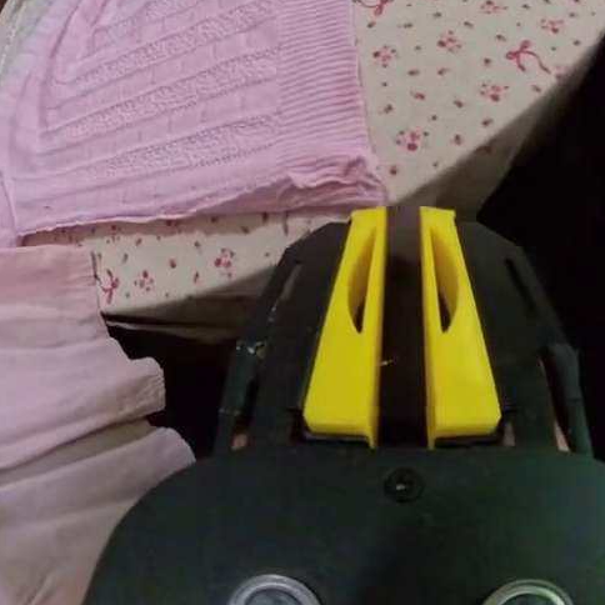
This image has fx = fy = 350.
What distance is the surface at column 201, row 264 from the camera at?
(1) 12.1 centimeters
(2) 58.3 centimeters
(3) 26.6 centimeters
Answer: (3) 26.6 centimeters
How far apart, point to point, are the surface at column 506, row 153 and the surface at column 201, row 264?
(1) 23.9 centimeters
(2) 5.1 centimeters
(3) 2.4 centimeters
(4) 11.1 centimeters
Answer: (1) 23.9 centimeters
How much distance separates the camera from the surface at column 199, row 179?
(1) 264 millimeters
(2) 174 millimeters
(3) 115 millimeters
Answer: (1) 264 millimeters
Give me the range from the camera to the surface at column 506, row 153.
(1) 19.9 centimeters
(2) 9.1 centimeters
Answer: (1) 19.9 centimeters
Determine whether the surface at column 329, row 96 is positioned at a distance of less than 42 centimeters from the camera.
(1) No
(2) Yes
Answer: (2) Yes
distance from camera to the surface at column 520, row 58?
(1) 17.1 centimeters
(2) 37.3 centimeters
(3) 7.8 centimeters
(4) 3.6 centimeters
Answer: (1) 17.1 centimeters
